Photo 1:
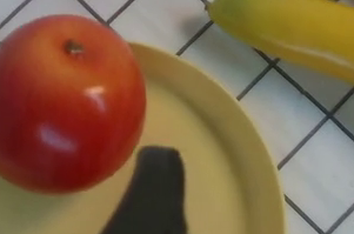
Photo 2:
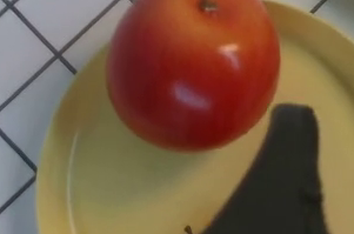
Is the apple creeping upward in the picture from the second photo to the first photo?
no

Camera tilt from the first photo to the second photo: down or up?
down

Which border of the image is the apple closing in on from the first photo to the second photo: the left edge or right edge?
right edge

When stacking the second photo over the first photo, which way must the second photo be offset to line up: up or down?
down

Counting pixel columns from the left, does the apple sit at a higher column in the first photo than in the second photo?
no

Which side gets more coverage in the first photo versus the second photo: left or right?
right

